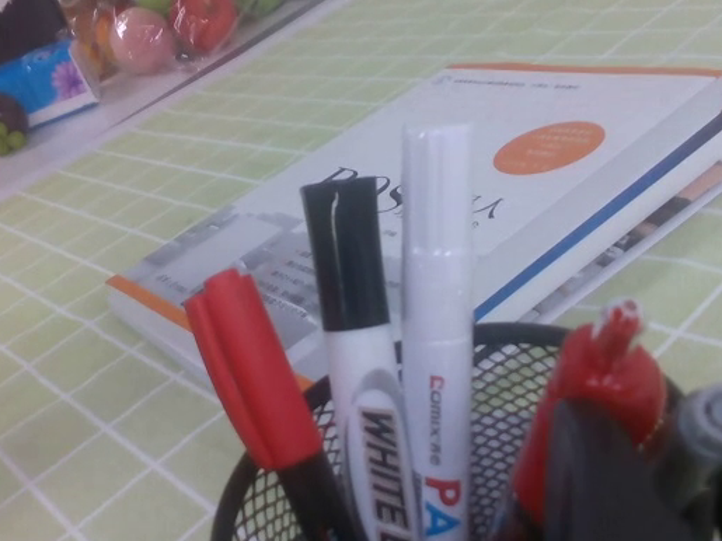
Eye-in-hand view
How far is the spot at pixel [48, 529] beyond the spot at pixel [597, 416] as seen from the camera in cm? No need to be exact.
Answer:
23 cm
What's the depth of the spot at pixel [96, 353] in this frame in cm? No need to be exact.
Answer:
45 cm
What is the distance between the camera and the spot at pixel [442, 210] in cm? No need to be exact.
Answer:
17 cm
How much farther into the scene does the spot at pixel [79, 115] lie than the spot at pixel [299, 439] in cm? No need to be exact.
Answer:
80 cm
I want to know how far the spot at pixel [63, 335] is from the camera. Measure in cm. No need to be exact.
Answer:
48 cm
I want to know how far the spot at pixel [79, 115] is from the spot at pixel [48, 529]. Measure in cm. No need to be exact.
Answer:
72 cm
I want to know how far the spot at pixel [96, 353] is from the spot at pixel [597, 416]. Measure in cm. No need to be exact.
Answer:
39 cm
